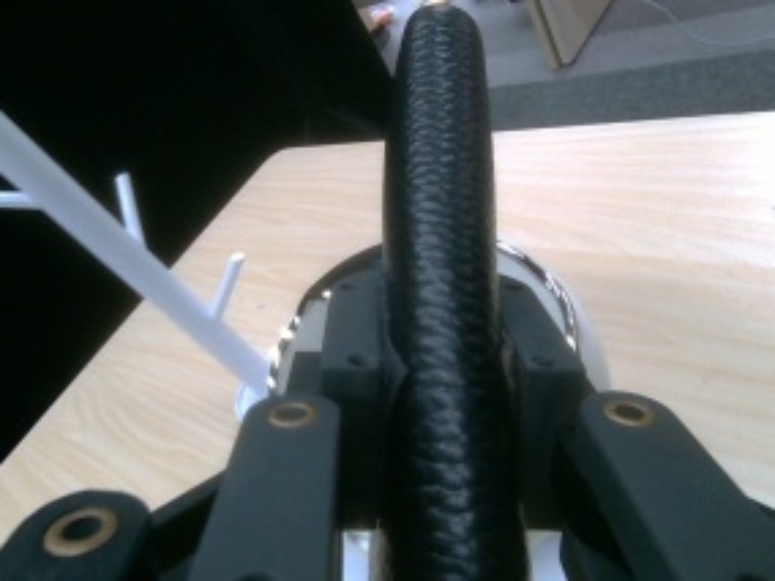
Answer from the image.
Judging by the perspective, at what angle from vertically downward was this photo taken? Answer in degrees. 52
